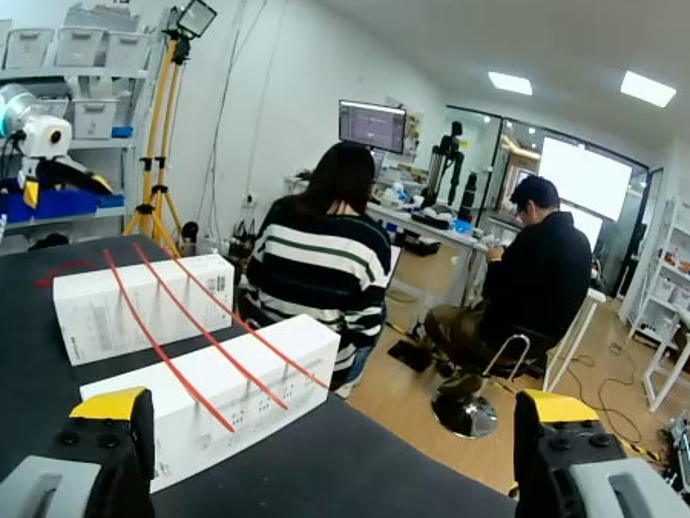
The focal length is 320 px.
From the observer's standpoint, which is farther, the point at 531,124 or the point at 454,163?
the point at 531,124

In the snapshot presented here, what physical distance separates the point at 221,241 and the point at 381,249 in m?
2.092

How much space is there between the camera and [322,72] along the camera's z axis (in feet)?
9.959

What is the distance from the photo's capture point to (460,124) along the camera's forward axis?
3713 millimetres

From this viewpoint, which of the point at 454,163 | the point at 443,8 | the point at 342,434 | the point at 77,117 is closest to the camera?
the point at 342,434

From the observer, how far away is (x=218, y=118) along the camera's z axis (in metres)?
2.370

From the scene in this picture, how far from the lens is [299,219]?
0.853m

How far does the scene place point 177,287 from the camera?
0.408 meters

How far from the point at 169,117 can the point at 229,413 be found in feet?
6.932

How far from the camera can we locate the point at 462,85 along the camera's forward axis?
4.495m

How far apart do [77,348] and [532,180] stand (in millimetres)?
1517

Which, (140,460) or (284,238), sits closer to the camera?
(140,460)

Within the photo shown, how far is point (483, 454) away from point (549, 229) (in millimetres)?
1026

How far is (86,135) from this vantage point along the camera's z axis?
4.109 ft

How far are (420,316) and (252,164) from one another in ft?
6.533

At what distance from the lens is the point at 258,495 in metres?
0.249

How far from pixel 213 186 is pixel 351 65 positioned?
2.168m

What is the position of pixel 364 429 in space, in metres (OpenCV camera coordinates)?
(0.025, 0.215, 0.366)

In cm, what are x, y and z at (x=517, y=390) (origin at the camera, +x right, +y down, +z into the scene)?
(106.6, 80.6, 166.9)

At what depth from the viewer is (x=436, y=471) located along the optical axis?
0.314 m

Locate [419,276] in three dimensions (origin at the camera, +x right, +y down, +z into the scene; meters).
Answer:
(0.761, 0.181, 3.248)

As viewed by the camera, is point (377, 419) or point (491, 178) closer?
point (377, 419)

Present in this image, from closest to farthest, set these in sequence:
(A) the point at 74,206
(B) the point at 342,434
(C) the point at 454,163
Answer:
(B) the point at 342,434, (A) the point at 74,206, (C) the point at 454,163
